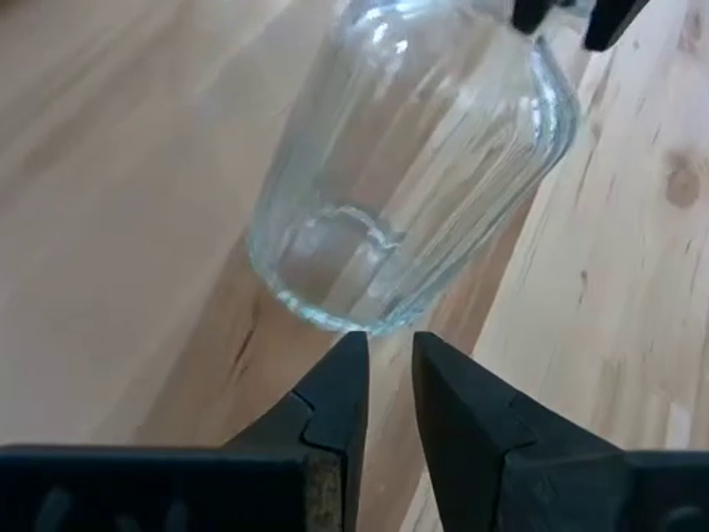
Camera distance of point (209, 510)? In millimetres, please. Return JSON.
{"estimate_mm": 35}
What's the distance to point (418, 390) from the camera position? In millimetres, please. Return JSON.
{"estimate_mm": 95}
Please report how much more distance separates the camera from point (668, 178) than from point (485, 312). In millimetres, please. Return JSON.
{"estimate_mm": 54}
Check whether point (491, 421) lies at a greater depth than point (24, 345). Return JSON.
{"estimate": false}
For this image, determine the depth of point (389, 445). In millimetres, please. Return JSON.
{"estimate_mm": 146}
